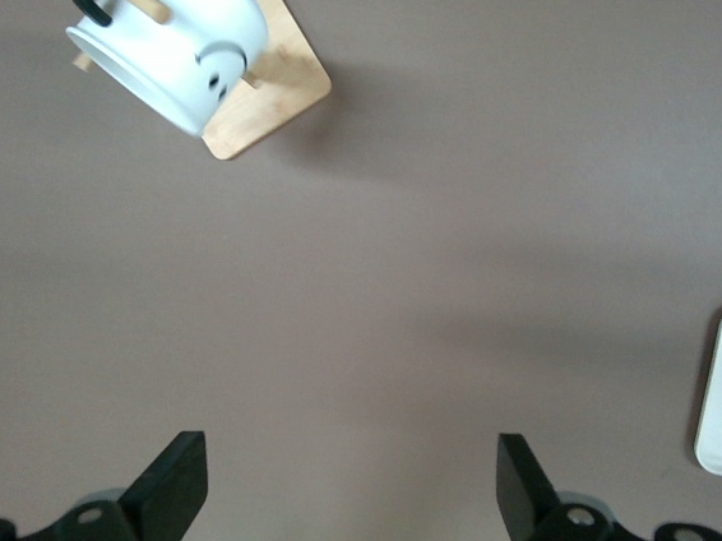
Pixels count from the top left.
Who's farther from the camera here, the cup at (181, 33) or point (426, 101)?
Point (426, 101) is farther.
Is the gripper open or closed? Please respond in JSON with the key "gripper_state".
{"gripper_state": "open"}
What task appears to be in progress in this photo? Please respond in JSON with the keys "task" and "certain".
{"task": "possibly hanging a mug on a wooden rack or removing it", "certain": false}
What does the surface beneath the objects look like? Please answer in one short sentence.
The surface is plain, smooth and greyish-brown.
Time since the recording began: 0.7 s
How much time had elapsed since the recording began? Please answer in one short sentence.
The elapsed time was 0.7 s.
